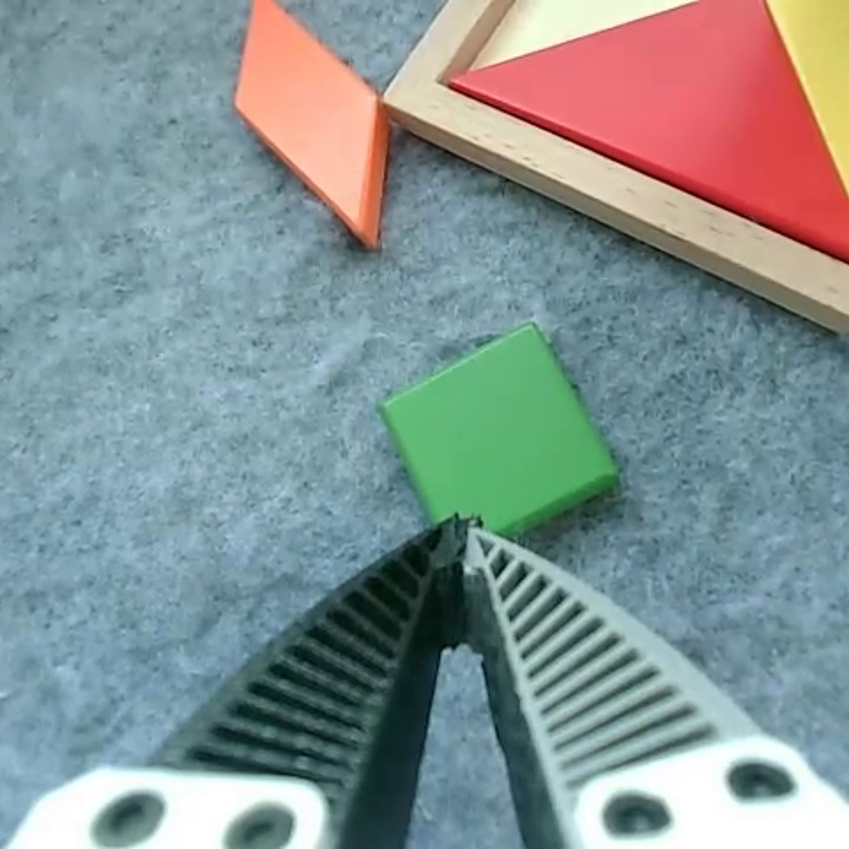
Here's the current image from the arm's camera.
<question>Planning a pinch grasp: is the green square at (501, 432) narrower than the 7 cm finger gap? (yes/no)</question>
<answer>Yes</answer>
<question>Length of the straight line joining the orange parallelogram at (312, 115) and the tray at (651, 214) (centimeters)?</question>
<answer>7.9 cm</answer>
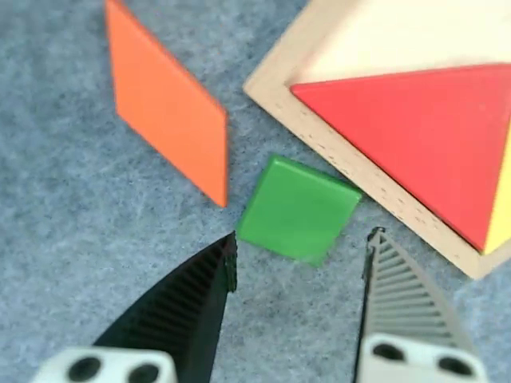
<question>Length of the straight line joining the green square at (297, 209) and the orange parallelogram at (164, 99) (centimeters)?</question>
<answer>6.0 cm</answer>
